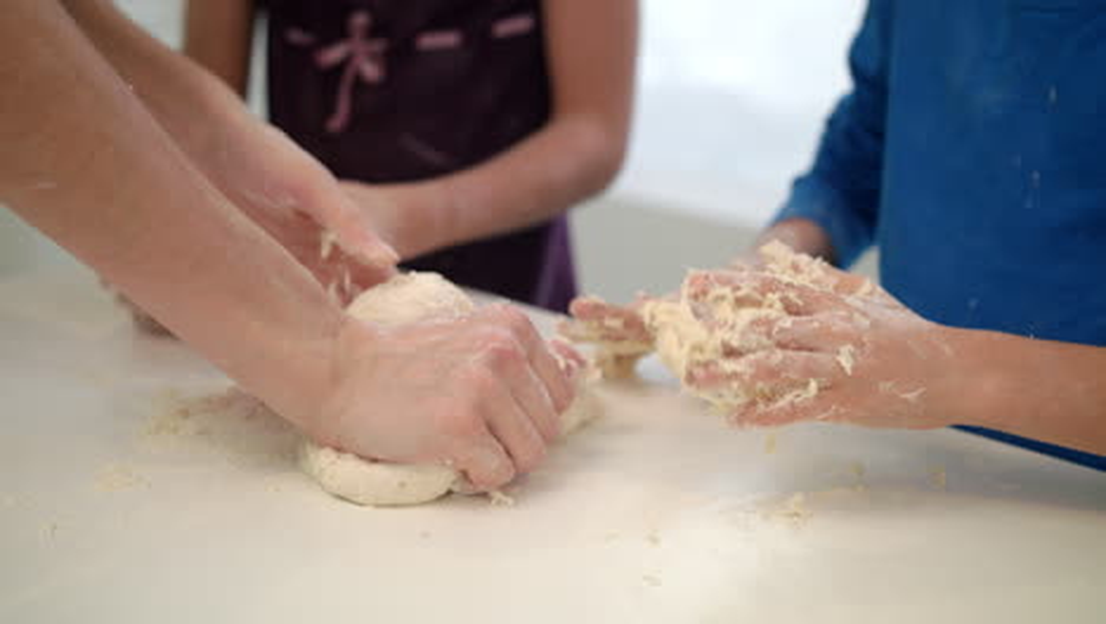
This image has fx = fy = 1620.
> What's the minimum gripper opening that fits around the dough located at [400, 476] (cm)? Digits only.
11.8
